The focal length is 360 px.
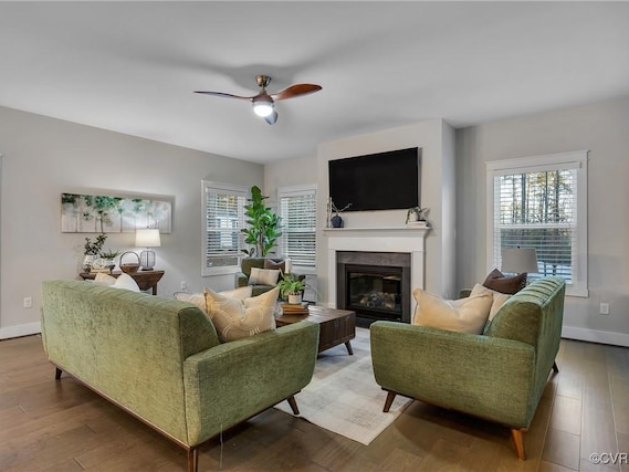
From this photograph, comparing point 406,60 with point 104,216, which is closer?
point 406,60

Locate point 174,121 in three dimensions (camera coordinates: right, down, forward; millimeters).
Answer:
(-1773, -1449, 4469)

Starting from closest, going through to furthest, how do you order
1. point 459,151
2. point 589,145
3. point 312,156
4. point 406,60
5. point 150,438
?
point 150,438
point 406,60
point 589,145
point 459,151
point 312,156

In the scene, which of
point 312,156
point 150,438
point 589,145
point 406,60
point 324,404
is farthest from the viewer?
point 312,156

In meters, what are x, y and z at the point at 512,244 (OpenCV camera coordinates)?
(2.48, 0.11, 4.56)

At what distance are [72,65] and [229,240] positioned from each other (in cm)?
388

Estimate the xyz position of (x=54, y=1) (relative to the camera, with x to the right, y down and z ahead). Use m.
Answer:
(-1.64, -1.47, 2.21)

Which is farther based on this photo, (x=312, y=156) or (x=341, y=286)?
(x=312, y=156)

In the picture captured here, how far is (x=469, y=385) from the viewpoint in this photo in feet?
6.72

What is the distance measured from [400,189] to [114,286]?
11.9ft

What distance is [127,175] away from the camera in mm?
5039

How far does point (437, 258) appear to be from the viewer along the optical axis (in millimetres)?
4547

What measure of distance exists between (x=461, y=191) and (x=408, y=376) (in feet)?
11.0

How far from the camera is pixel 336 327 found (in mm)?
3401

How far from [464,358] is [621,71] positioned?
315 centimetres

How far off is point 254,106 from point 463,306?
243 cm

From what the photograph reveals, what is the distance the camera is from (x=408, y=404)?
8.40 feet

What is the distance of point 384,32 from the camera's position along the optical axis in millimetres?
2604

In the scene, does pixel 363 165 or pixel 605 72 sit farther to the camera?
pixel 363 165

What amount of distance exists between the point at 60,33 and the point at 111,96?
1148mm

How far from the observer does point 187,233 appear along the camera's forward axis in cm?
581

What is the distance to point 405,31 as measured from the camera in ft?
8.53

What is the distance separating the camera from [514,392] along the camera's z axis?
1916 mm
